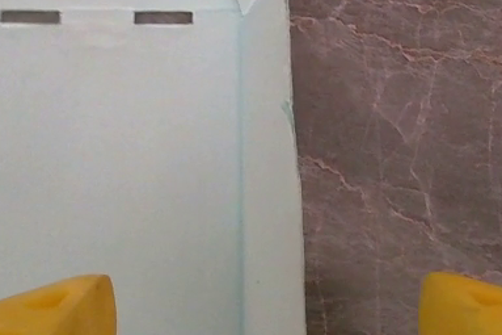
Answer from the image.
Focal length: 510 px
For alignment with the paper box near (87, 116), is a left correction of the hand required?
yes

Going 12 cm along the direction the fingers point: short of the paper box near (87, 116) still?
no

